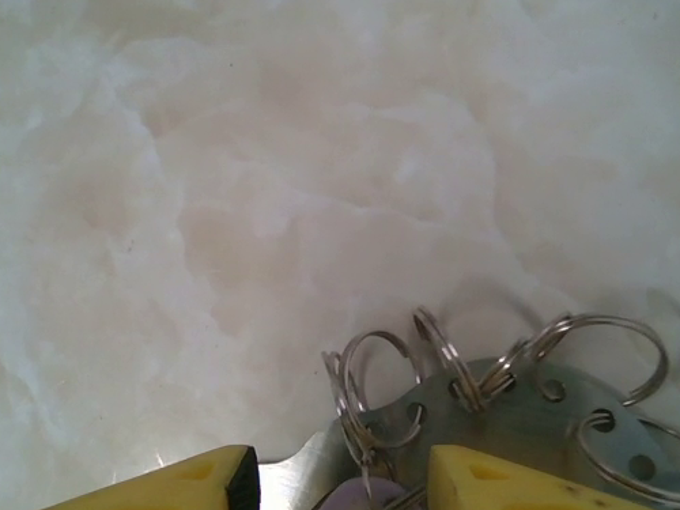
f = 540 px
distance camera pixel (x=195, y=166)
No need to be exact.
14 cm
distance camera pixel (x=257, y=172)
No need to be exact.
13 cm
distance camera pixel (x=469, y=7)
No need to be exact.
13 cm
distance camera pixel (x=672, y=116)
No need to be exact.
11 cm
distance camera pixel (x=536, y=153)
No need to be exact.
11 cm
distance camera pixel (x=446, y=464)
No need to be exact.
8 cm
